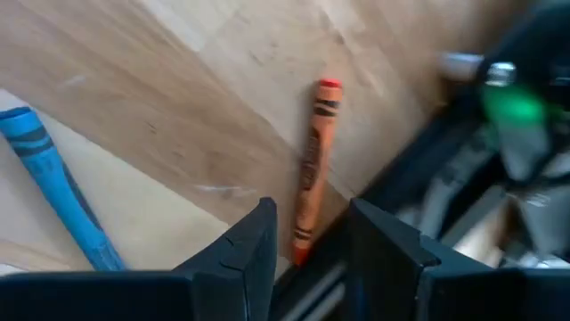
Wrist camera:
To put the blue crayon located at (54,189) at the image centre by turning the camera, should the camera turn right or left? Left.
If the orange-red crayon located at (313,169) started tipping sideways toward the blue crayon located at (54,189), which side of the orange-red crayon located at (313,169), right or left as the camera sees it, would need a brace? Left.
